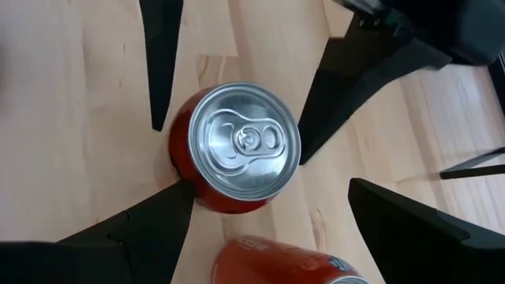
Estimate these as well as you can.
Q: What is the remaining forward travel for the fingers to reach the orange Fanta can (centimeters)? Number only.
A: 1.6
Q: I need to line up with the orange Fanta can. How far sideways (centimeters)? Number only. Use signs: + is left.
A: -0.4
